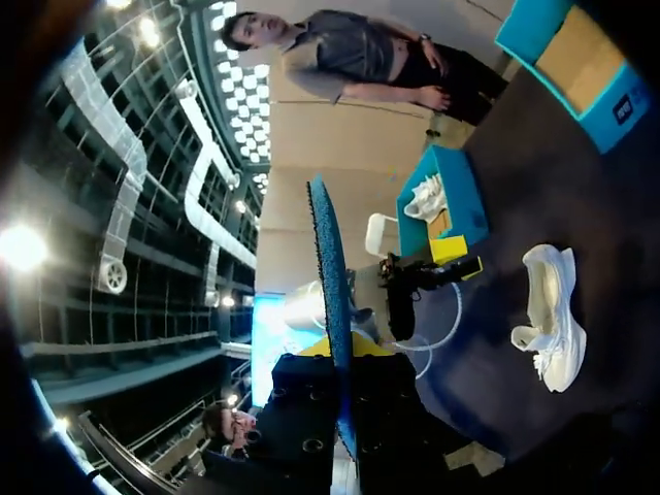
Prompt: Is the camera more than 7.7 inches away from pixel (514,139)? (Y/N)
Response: Y

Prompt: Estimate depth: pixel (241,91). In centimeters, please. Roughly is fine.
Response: 369

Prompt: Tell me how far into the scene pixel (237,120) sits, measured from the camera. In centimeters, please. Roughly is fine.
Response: 435

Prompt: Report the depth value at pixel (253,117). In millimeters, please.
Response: 4363

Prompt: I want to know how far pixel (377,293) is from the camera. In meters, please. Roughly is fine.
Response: 0.28

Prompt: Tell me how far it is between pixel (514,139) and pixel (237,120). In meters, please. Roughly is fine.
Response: 6.01

